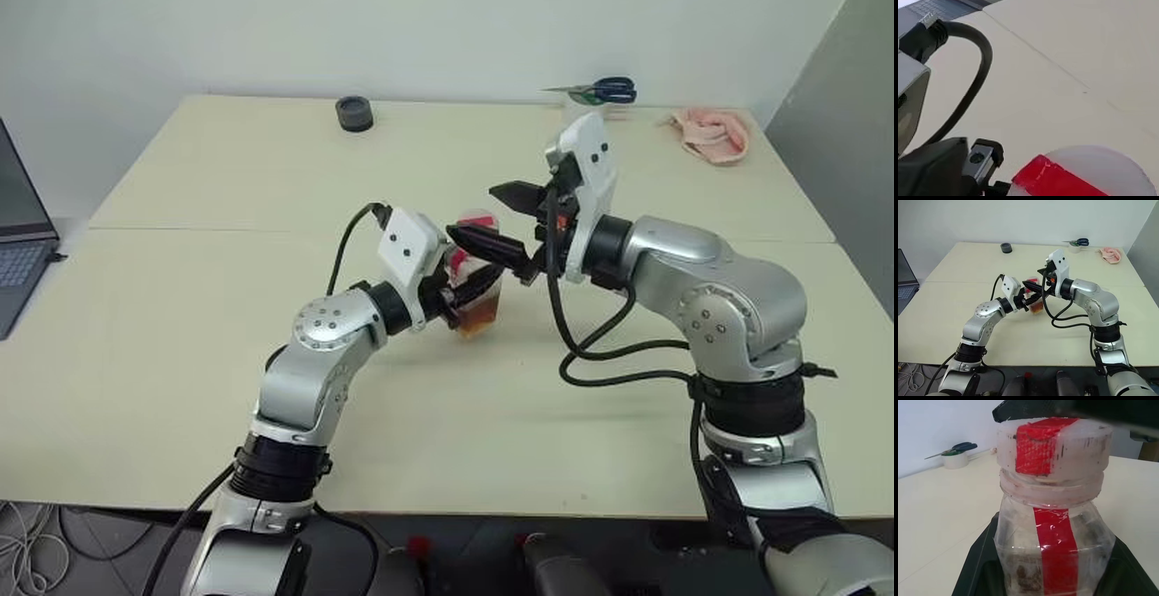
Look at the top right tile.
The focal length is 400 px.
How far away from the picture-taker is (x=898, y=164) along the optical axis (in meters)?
0.079

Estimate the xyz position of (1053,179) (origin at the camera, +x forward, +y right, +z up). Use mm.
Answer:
(106, 7, -22)

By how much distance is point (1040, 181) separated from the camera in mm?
107

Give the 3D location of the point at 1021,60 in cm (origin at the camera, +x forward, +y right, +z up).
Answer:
(54.5, -0.9, 5.1)

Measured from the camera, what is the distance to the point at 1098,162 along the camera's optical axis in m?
0.109

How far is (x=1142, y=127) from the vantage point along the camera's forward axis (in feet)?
1.302

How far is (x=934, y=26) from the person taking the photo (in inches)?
5.71

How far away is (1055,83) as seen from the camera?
488mm

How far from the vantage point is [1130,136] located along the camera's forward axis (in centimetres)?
39.0

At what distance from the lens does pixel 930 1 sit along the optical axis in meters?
1.080

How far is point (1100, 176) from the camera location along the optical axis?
105 millimetres

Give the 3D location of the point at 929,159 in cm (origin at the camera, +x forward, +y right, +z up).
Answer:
(8.0, -2.0, -1.2)
